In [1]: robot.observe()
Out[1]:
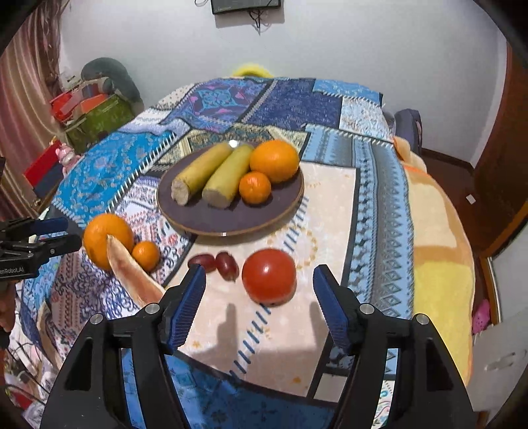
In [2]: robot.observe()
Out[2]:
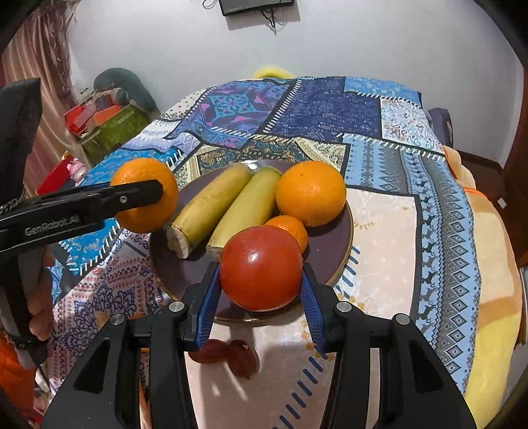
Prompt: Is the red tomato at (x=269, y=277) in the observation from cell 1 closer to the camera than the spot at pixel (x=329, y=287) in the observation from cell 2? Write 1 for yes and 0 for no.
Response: 0

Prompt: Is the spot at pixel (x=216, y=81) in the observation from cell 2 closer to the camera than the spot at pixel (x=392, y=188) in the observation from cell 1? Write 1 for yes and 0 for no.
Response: 0

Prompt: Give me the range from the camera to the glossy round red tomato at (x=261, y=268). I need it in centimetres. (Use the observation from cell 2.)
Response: 9.4 cm

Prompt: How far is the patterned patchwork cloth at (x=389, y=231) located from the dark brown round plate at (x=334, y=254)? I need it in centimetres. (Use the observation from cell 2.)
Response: 6.8 cm

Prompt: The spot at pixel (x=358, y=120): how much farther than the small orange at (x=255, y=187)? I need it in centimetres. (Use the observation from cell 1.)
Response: 15.1 cm

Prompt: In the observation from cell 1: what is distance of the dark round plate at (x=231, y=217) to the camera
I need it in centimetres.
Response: 23.3 cm

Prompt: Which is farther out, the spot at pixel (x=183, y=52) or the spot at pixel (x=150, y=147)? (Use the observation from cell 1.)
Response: The spot at pixel (x=183, y=52)

